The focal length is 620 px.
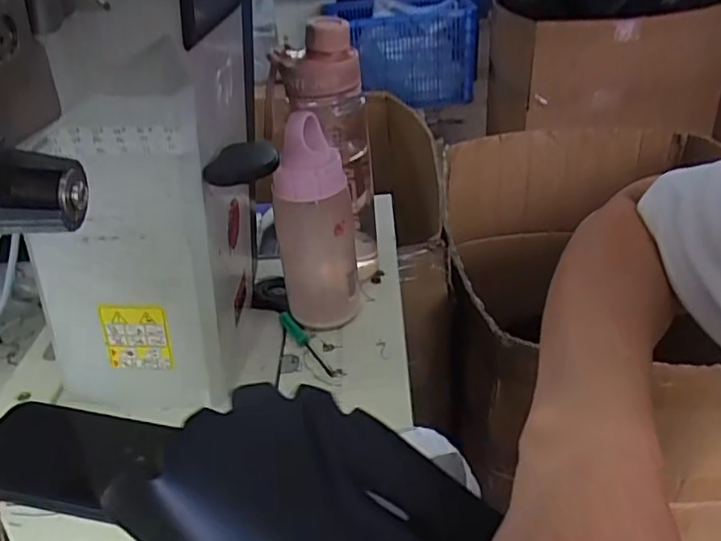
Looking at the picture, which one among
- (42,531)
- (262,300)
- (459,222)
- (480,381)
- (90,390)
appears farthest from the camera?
(459,222)

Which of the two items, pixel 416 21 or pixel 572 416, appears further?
pixel 416 21

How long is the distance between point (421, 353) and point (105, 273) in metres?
0.549

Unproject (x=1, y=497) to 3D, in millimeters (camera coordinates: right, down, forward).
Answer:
(-243, 154, 404)

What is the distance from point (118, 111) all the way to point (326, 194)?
0.624 ft

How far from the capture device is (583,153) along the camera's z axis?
4.479 feet

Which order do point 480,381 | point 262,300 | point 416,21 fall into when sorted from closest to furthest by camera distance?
point 262,300
point 480,381
point 416,21

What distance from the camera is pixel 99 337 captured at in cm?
44.8

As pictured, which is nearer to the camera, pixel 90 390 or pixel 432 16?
pixel 90 390

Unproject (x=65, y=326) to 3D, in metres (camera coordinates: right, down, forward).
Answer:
(-0.216, 0.041, 0.442)

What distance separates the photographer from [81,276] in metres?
0.415

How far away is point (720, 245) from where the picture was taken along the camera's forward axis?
0.307m

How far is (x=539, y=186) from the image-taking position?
1353mm

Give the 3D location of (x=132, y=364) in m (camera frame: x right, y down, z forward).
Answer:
(-0.175, 0.072, 0.465)

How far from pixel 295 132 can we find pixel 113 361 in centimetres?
23.0

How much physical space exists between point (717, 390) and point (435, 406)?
1.158 feet

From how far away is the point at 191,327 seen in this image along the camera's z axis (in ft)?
1.504

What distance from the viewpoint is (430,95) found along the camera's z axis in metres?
2.668

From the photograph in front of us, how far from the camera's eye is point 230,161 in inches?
15.64

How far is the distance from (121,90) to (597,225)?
0.294 metres

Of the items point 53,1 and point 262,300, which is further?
point 262,300

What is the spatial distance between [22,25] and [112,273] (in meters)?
0.267

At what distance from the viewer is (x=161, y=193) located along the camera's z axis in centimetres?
38.7
